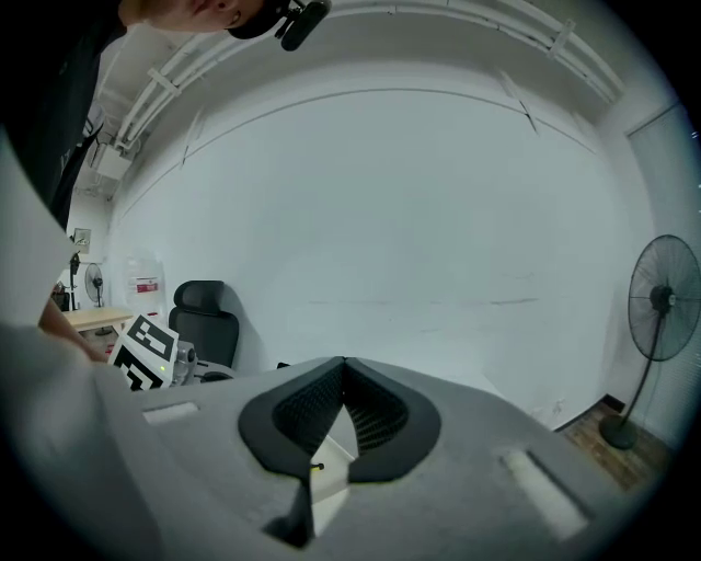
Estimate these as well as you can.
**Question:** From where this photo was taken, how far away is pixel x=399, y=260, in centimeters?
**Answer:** Depth: 58.6 cm.

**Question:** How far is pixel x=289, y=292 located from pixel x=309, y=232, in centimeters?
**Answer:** Somewhere around 25.5 cm.

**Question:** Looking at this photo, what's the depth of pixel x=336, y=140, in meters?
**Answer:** Its depth is about 0.629 m.

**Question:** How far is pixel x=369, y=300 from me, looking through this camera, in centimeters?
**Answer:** The depth is 60.5 cm.

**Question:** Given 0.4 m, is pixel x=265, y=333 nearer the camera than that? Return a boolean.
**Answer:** false

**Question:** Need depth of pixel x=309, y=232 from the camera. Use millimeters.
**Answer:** Depth: 646 mm.

